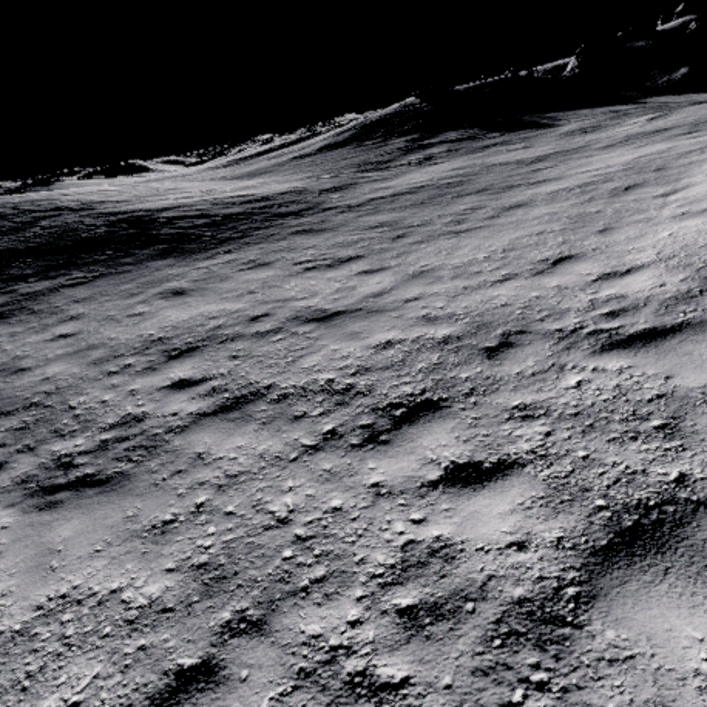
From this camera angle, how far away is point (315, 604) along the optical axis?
3.14m

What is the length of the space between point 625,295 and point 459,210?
666 centimetres

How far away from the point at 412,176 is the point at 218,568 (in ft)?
53.4

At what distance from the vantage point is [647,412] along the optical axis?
154 inches

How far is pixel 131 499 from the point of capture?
4490 millimetres

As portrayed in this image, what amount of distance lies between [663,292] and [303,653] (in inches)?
205

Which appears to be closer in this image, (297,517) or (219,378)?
(297,517)

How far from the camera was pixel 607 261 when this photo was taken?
22.8ft

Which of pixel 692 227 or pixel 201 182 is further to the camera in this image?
pixel 201 182

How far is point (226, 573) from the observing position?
3.50 meters

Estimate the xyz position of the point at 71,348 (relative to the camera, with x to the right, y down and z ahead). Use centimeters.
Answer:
(-488, -11, 840)

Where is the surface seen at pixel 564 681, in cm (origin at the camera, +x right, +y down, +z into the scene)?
(98, 152, 241)

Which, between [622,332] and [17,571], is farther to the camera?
[622,332]

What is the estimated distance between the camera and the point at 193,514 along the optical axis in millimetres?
4127

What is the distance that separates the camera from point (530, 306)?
6252 mm

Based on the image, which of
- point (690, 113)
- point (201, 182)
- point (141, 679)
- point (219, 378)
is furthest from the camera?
point (201, 182)

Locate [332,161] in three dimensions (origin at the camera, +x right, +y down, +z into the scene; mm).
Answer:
(-1079, -9792, 24556)

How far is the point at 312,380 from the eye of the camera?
229 inches

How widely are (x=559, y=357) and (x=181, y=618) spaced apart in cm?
403

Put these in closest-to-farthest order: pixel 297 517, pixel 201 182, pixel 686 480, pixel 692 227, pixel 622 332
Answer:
pixel 686 480
pixel 297 517
pixel 622 332
pixel 692 227
pixel 201 182

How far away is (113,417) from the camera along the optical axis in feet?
19.7

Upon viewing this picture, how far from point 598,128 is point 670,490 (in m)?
19.7

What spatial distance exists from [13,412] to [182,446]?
325 cm
